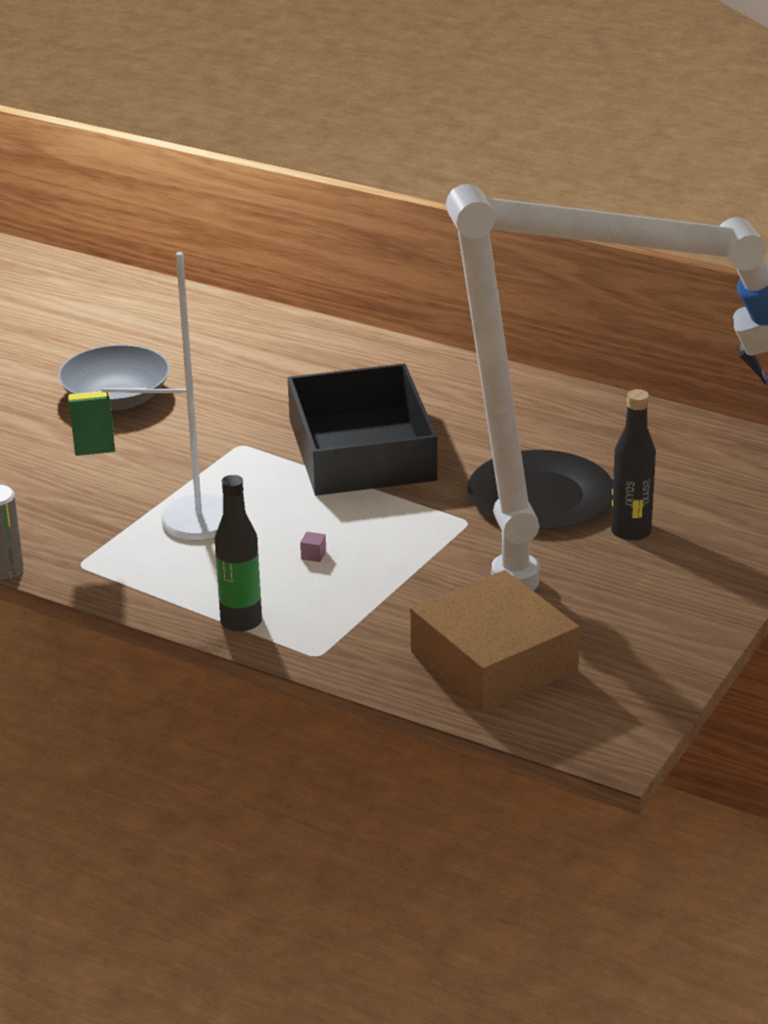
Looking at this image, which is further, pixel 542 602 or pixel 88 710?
pixel 88 710

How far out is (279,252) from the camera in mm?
3911

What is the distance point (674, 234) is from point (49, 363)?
128.9 cm

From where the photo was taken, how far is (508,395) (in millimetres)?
3032

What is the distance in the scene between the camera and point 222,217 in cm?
393.7

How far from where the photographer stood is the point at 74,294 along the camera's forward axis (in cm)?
401.0

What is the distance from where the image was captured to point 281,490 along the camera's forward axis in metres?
3.446

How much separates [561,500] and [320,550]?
0.391 meters

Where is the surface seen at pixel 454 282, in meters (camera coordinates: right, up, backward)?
(0.118, 0.384, -3.754)

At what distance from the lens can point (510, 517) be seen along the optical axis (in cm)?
312.8

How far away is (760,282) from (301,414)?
0.813 m

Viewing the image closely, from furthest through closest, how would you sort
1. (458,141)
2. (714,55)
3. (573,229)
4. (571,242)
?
(714,55)
(458,141)
(571,242)
(573,229)

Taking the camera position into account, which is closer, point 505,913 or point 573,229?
point 573,229

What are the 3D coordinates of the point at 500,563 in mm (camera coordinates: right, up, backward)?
(166, -74, -3206)

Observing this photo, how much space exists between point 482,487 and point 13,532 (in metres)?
0.714

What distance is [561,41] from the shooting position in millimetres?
7157

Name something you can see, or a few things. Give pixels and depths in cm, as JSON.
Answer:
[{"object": "bin", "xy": [362, 429], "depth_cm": 358.9}]

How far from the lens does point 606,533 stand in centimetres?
333.0
